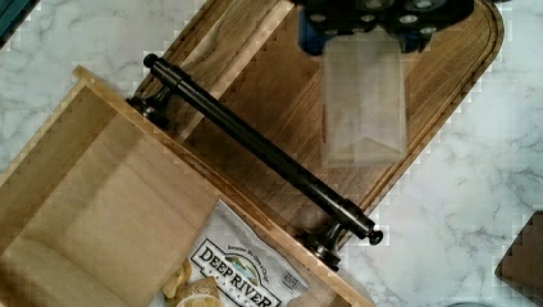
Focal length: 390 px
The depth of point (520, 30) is 18.9 inches.
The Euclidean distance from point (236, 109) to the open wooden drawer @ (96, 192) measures 7.6 inches.
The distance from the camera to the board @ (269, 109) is 18.7 inches.
